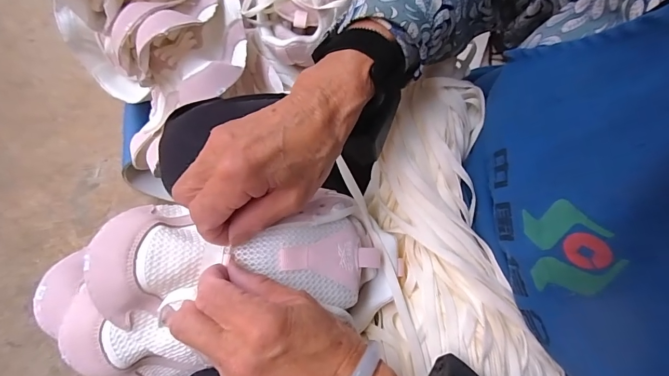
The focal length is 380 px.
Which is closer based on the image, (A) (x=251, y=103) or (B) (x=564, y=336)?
(B) (x=564, y=336)

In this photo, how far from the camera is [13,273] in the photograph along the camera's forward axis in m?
0.720

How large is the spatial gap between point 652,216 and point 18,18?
136.2cm

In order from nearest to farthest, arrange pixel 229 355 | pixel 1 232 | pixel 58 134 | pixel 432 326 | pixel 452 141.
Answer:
pixel 229 355 < pixel 432 326 < pixel 452 141 < pixel 1 232 < pixel 58 134

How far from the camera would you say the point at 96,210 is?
778 mm

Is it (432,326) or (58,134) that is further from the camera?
(58,134)

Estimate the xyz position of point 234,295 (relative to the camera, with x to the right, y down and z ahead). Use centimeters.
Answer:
(-5.6, 6.1, 21.6)

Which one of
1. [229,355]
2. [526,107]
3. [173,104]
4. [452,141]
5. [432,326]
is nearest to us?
[229,355]

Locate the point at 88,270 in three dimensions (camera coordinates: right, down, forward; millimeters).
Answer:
(-160, 54, 249)

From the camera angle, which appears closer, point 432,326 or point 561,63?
point 561,63

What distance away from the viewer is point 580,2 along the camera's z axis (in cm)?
24.8

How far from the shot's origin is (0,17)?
1.018 m

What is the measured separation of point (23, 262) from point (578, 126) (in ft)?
2.976

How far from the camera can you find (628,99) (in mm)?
202

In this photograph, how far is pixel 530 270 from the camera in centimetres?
26.5

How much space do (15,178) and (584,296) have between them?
3.228 feet

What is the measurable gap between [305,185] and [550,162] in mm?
159

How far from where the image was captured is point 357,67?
246mm

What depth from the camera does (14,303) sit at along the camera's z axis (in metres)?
0.704

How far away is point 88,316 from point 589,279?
32.5cm

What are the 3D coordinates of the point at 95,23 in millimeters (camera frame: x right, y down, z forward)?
(-333, -229, 533)

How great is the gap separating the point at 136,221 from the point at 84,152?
699 millimetres

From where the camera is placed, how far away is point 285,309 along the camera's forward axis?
21.5 cm
